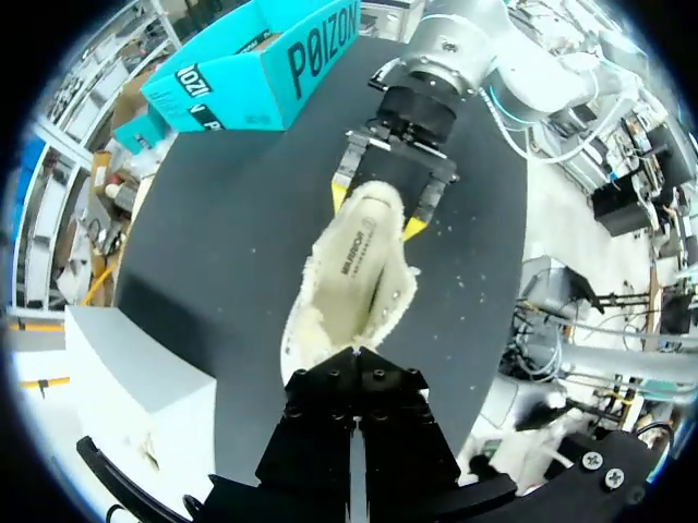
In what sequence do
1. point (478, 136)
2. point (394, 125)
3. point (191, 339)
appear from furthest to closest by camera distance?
point (478, 136) > point (191, 339) > point (394, 125)

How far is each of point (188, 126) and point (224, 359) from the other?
0.430m

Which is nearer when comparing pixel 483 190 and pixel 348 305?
pixel 348 305

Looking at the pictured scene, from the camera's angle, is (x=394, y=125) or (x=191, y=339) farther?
(x=191, y=339)

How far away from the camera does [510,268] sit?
0.943 ft

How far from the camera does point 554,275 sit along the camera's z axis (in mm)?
730

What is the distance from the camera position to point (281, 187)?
291 mm

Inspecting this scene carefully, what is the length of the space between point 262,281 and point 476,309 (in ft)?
0.926

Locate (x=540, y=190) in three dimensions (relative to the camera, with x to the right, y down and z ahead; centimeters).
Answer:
(123.1, -54.4, 113.8)

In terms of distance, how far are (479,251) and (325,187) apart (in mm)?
227

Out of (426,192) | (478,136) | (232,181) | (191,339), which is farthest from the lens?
(478,136)

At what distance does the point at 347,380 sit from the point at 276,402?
0.778ft

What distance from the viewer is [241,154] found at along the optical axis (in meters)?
0.298

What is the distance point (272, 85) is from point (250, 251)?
0.736ft

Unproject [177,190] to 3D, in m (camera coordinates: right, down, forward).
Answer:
(-0.315, -0.139, 0.288)

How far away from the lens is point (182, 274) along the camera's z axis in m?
0.271

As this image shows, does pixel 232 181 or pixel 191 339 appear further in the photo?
pixel 232 181

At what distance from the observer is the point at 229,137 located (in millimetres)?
302

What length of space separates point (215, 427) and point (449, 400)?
13.86 inches

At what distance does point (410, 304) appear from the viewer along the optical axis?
0.907ft

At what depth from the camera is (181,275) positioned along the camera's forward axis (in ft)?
0.890

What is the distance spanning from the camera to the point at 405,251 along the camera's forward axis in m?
0.285

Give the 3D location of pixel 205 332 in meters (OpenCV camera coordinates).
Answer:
(-0.215, 0.088, 0.262)
